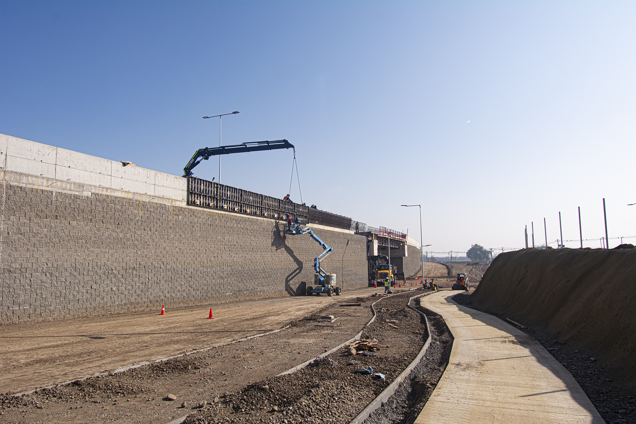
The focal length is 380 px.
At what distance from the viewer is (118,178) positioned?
2125 cm

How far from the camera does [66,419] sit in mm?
6305

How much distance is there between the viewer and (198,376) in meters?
8.99

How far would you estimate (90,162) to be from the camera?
19797mm

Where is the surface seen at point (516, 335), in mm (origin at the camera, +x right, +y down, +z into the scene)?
(7757, 4815, 14672)

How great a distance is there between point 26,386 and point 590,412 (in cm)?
1141

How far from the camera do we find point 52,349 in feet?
39.4

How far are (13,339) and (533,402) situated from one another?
16.4 meters

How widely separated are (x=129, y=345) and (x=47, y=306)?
7714 millimetres

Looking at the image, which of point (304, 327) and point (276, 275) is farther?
point (276, 275)

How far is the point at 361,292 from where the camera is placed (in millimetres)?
43250

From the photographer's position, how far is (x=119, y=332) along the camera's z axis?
15.0 meters

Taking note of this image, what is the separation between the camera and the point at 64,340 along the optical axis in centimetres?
1327

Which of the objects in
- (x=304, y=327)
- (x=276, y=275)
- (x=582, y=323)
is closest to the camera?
(x=582, y=323)

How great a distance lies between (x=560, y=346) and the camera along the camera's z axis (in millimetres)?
12547

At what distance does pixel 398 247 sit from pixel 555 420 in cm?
7136

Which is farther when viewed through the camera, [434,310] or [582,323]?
[434,310]

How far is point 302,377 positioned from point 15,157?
16.6m

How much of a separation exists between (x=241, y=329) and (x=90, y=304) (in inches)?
342

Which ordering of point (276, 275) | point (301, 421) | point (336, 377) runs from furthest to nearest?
1. point (276, 275)
2. point (336, 377)
3. point (301, 421)

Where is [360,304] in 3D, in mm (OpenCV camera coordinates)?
(3124, 6811, 27766)

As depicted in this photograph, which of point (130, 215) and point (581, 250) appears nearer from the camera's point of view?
point (581, 250)

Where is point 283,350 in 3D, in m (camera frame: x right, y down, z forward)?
(-1.11, 4.42, 11.96)
